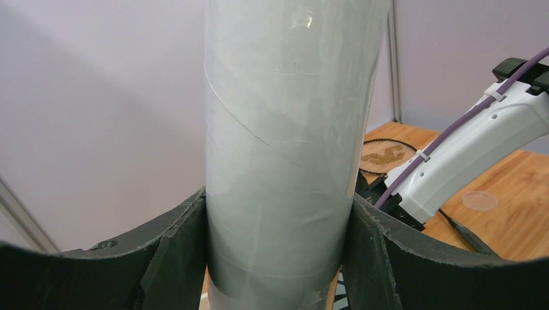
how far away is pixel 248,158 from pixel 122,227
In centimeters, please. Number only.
79.3
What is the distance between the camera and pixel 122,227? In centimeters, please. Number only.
74.0
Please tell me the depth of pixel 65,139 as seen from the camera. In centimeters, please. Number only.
63.0
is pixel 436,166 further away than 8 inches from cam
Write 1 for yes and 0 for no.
1
